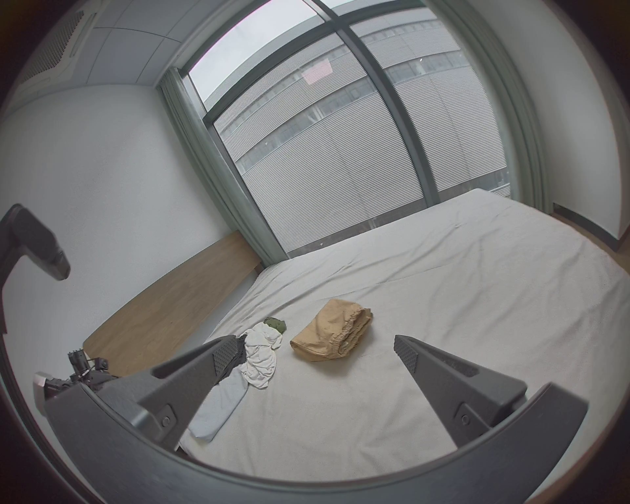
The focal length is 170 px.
- Of the two, the point at (248, 223) and the point at (422, 163), which one is farther back?
= point at (248, 223)
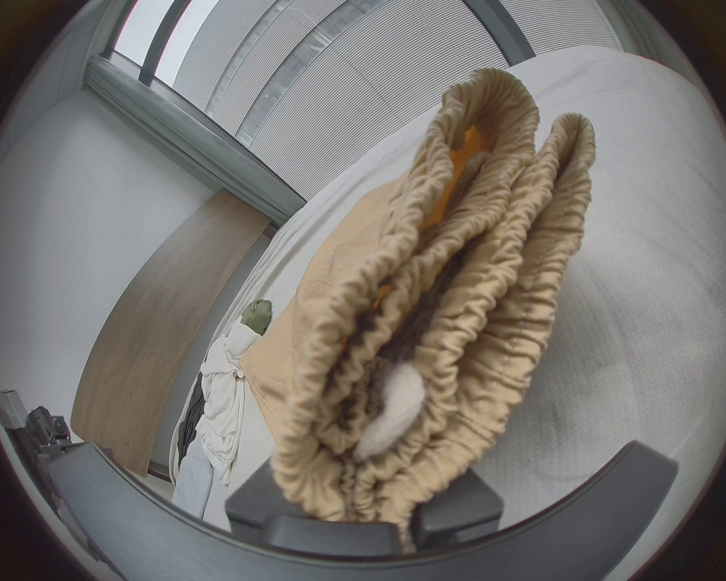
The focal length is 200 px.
- Of the two, the point at (238, 331) and the point at (266, 226), which one is farther back?
= point at (266, 226)
